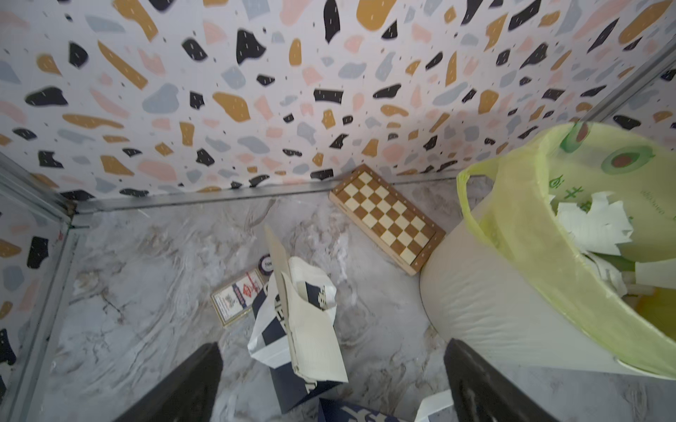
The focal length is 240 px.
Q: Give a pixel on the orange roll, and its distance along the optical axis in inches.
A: There isn't an orange roll in this view.
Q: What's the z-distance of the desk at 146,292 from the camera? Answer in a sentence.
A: The camera's distance to the desk at 146,292 comes out to 16 in.
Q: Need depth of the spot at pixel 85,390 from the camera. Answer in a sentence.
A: The camera is separated from the spot at pixel 85,390 by 13 in.
